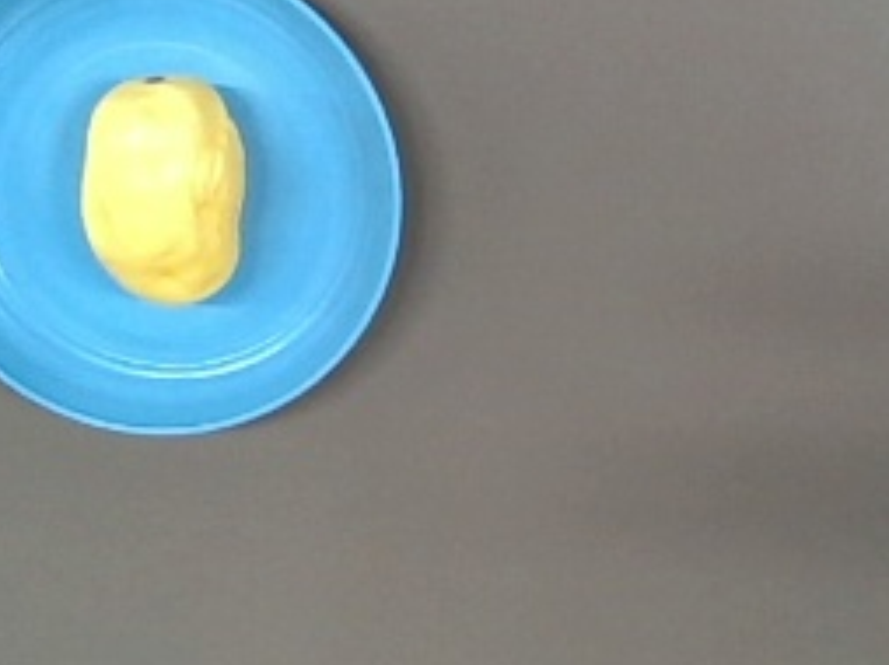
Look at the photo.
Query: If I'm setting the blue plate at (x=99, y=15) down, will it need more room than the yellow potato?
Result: yes
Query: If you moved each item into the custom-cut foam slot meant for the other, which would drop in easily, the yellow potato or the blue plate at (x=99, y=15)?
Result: the yellow potato
